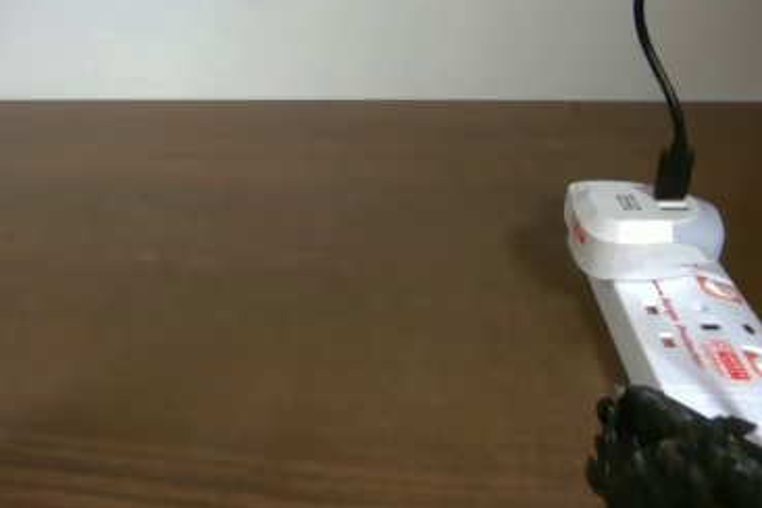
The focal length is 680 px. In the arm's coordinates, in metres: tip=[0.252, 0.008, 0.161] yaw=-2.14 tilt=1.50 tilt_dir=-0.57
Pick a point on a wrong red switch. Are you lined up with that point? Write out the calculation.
Wrong red switch: pixel (717, 288)
Where the gripper would land if it went straight down: below the picture
Offset right in the picture ~ 0.205 m
Offset up in the picture ~ 0.201 m
Picture right, in the arm's axes = (cos(yaw), sin(yaw)) = (cos(-2.14), sin(-2.14)) = (-0.539, -0.842)
Picture up, in the arm's axes = (-sin(yaw), cos(yaw)) = (0.842, -0.539)
Move = offset right * picture right + offset up * picture up = 0.205 * (-0.539, -0.842) + 0.201 * (0.842, -0.539) = (0.059, -0.281) m
Goal = tip + move = (0.252, 0.008) + (0.059, -0.281) = (0.311, -0.273) m
Distance to move = sqrt(0.059**2 + (-0.281)**2) = 0.287 m
Lined up (within 0.02 m)? 0.287 >= 0.02, so no
